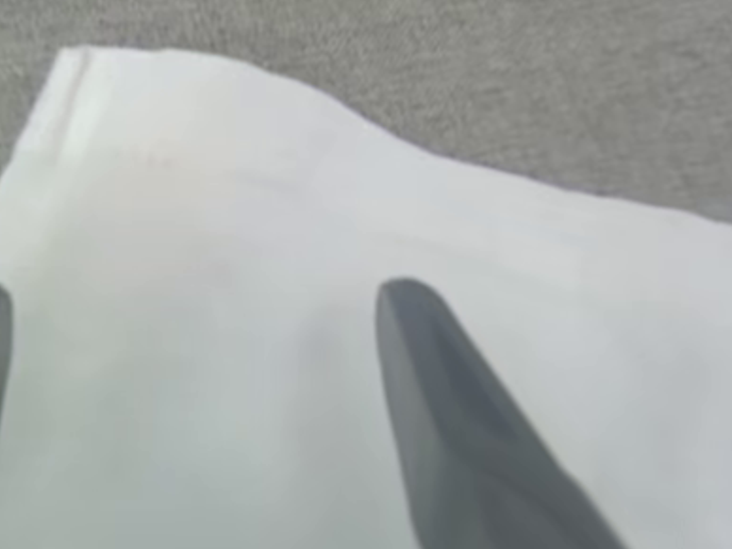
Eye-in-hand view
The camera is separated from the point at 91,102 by fourteen centimetres.
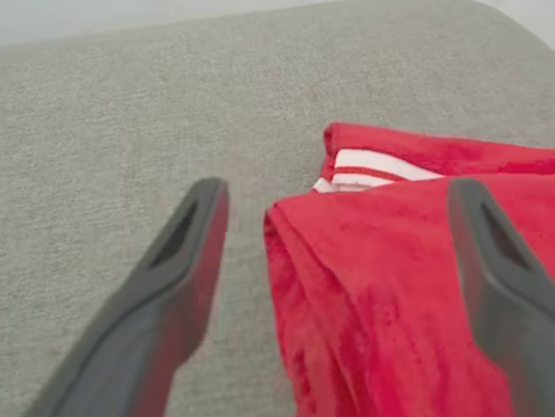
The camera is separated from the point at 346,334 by fifteen centimetres.
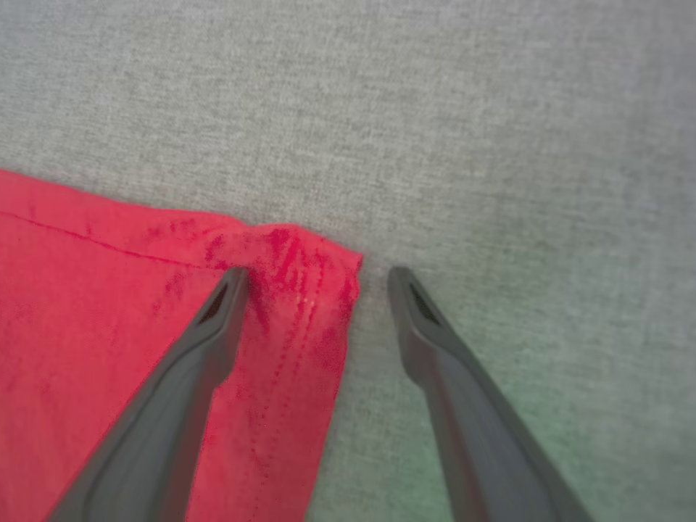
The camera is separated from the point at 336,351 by ten centimetres.
